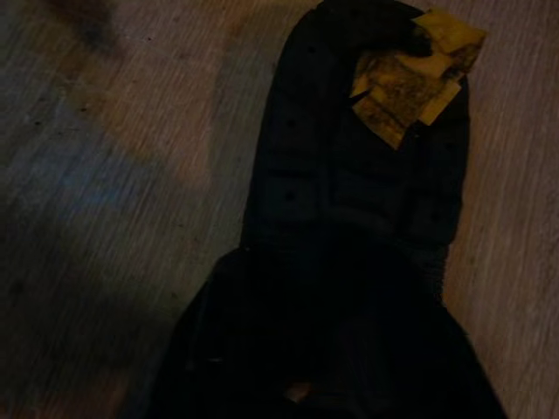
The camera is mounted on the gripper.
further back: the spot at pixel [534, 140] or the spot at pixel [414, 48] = the spot at pixel [534, 140]
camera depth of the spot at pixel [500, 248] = 139 mm
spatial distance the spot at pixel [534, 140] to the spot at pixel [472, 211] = 46 mm
